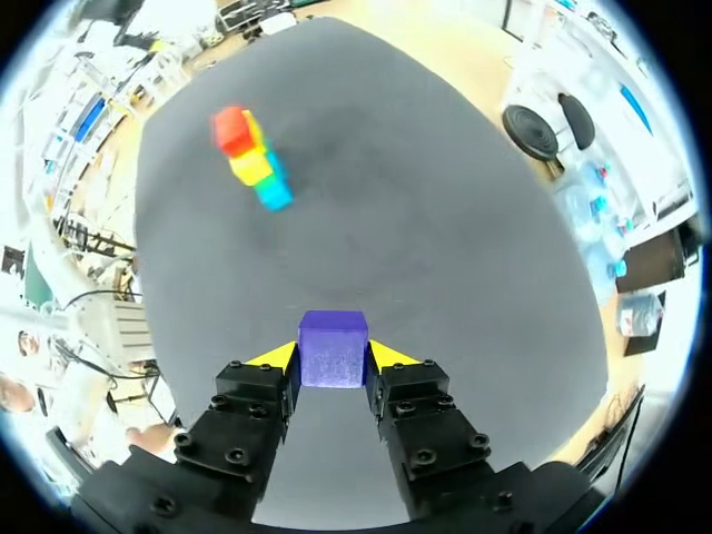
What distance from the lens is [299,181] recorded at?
0.983ft

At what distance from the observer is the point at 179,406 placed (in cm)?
26.4

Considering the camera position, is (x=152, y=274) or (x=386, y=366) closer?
(x=386, y=366)

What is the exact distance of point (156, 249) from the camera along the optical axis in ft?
1.084

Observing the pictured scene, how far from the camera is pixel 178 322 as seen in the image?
29.3cm

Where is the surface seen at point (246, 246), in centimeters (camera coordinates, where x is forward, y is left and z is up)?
(29.5, 12.6, 1.7)

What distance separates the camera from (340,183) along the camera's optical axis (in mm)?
289

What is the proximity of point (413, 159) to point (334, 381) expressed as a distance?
0.280 meters

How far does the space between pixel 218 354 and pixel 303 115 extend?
38.3cm

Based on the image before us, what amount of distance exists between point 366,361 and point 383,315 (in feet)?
0.537

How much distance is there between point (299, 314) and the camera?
0.265 metres

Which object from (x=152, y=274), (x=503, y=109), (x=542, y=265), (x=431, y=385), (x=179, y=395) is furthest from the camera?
(x=503, y=109)

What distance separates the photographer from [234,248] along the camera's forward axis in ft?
0.975

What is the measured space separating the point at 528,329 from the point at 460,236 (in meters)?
0.152

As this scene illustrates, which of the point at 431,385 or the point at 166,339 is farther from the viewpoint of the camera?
the point at 166,339

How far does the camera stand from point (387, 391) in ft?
0.224

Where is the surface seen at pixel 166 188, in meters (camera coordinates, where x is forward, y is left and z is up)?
(0.358, 0.348, 0.141)

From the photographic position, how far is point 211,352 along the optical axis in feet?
0.899

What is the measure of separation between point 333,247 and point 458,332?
17.5 centimetres

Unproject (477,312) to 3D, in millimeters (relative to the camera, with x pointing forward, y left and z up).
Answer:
(231, -155, -60)

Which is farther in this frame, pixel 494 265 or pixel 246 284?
pixel 246 284

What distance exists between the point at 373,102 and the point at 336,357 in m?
0.365

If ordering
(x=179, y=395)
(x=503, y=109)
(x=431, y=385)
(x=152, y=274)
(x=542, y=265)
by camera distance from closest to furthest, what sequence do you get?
(x=431, y=385) < (x=542, y=265) < (x=179, y=395) < (x=152, y=274) < (x=503, y=109)
